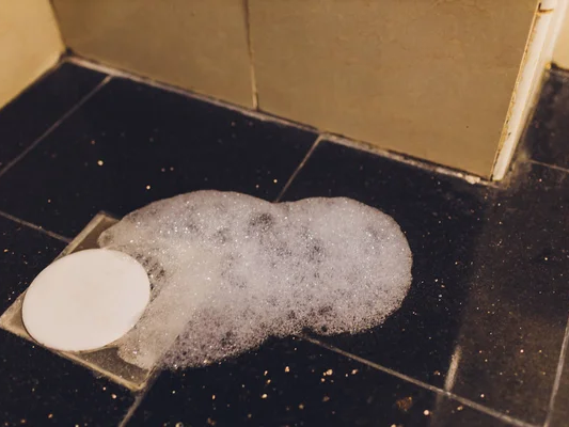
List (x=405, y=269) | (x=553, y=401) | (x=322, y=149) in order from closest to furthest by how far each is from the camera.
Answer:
(x=553, y=401)
(x=405, y=269)
(x=322, y=149)

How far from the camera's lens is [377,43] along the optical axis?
0.89m

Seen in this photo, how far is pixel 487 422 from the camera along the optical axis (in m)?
0.70

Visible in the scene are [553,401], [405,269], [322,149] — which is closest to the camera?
[553,401]

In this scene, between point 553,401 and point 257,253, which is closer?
point 553,401

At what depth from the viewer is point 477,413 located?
711mm

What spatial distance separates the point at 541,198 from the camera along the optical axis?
931 mm

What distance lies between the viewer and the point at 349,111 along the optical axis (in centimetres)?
100

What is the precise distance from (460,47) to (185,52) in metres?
0.48

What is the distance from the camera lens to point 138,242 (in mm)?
898

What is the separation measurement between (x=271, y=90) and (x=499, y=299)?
1.65ft

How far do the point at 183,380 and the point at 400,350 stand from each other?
271 millimetres

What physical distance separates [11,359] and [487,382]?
59cm

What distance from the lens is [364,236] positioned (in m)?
0.89

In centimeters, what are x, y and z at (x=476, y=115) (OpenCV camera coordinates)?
(28, -14, 90)

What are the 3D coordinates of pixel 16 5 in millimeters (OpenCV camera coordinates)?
(-460, -357, 1073)

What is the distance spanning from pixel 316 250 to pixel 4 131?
0.60 m

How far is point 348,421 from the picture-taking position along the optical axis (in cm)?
71

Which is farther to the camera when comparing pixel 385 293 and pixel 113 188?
pixel 113 188

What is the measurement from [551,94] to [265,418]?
2.56ft

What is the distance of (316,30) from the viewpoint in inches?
36.0

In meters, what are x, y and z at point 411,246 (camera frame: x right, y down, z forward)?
(0.18, 0.05, 0.88)
